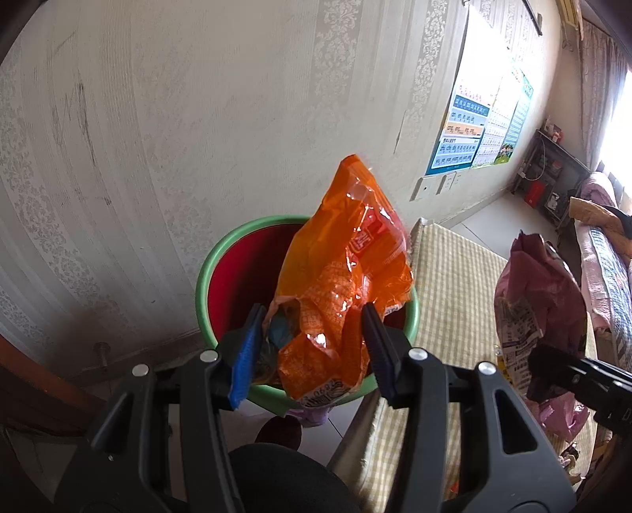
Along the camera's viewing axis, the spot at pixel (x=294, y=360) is 9 centimeters out.
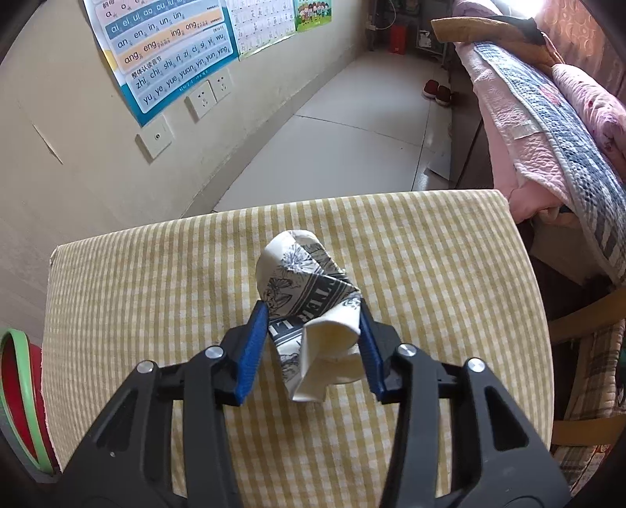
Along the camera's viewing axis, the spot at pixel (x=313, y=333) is 10 centimeters out.
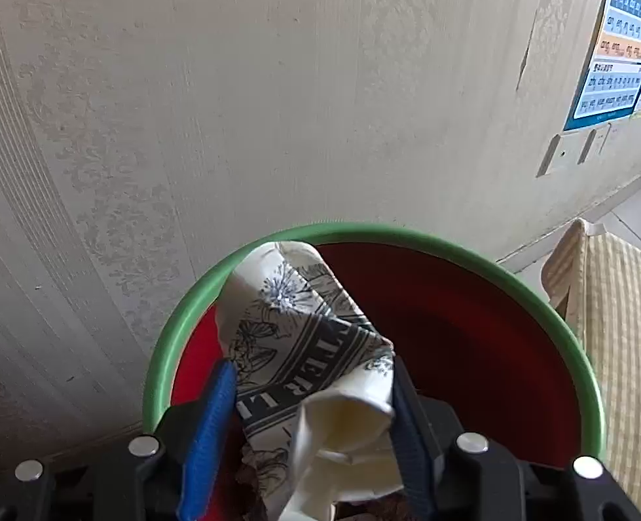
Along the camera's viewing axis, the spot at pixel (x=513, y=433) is 24 centimeters out.
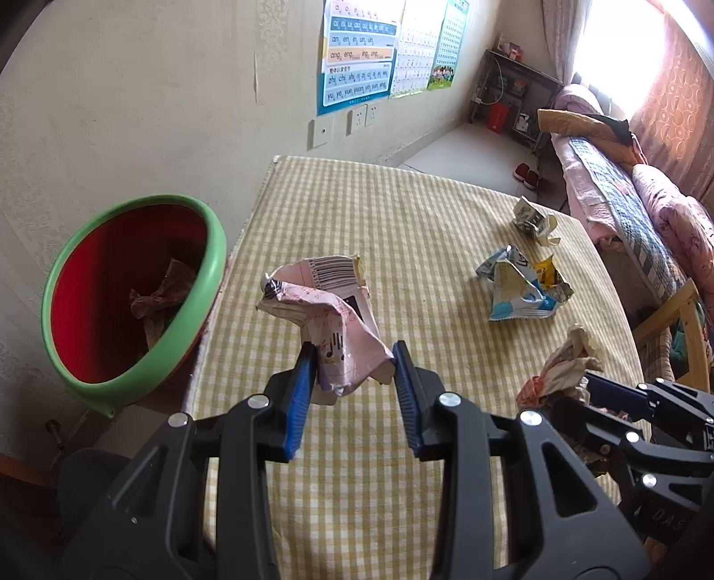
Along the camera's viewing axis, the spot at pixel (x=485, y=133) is 186 centimeters out.
